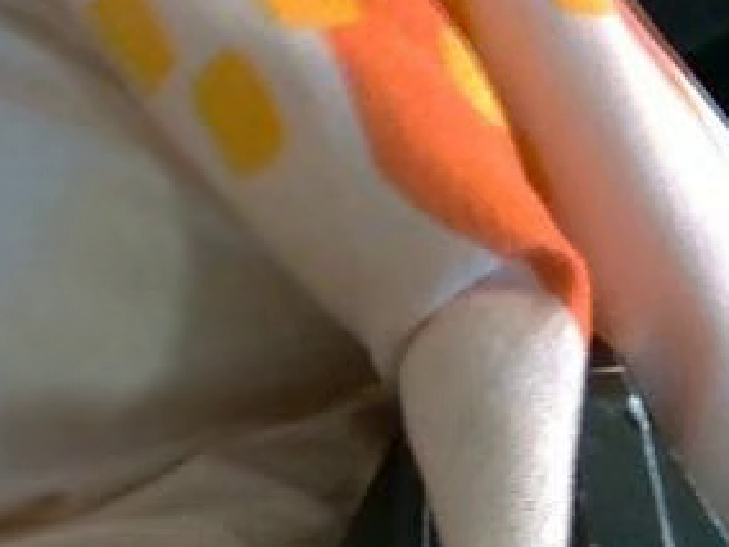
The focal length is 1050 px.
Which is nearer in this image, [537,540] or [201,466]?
[537,540]

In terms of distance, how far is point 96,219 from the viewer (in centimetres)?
9.8

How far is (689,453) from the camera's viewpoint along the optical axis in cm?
8.9

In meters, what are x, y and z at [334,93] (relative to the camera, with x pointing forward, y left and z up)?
(0.084, 0.002, 0.015)

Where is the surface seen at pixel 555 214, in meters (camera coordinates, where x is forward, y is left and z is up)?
(0.094, -0.017, 0.005)

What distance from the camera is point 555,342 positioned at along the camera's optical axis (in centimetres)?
7.5

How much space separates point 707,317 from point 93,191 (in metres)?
0.06

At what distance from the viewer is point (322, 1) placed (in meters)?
0.09

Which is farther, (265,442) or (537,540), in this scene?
(265,442)

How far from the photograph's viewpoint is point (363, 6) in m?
0.09

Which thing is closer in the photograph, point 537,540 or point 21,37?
point 537,540

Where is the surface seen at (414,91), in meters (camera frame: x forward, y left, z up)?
(0.085, -0.004, 0.015)

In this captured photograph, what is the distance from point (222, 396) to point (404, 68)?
35 millimetres

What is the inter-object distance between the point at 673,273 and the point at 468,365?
2.7 centimetres

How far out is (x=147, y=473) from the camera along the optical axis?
9.9 centimetres

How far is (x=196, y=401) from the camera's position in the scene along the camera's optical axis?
0.322ft

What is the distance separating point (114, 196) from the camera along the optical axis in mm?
98

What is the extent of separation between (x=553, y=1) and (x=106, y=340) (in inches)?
2.08

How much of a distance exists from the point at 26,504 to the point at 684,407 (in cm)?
6.0

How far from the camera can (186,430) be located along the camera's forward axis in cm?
9.9
